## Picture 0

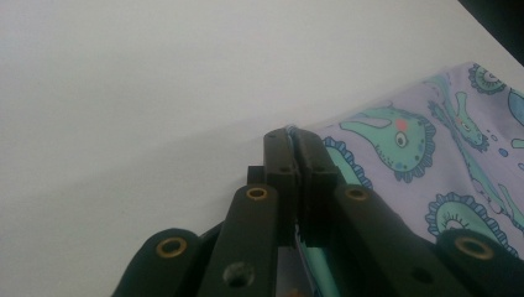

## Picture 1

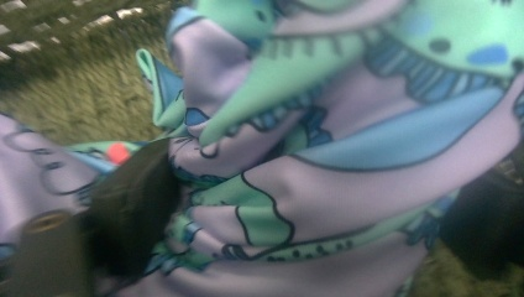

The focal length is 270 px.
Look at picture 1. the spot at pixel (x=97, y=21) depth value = 117 millimeters
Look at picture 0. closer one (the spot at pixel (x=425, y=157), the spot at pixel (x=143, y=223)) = the spot at pixel (x=143, y=223)
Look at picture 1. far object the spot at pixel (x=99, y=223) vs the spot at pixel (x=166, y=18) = the spot at pixel (x=166, y=18)
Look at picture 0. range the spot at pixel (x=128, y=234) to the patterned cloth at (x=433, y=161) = 178 millimeters
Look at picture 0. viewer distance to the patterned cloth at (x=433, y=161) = 173 millimeters
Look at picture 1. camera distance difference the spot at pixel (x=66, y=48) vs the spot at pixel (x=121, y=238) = 59 millimeters
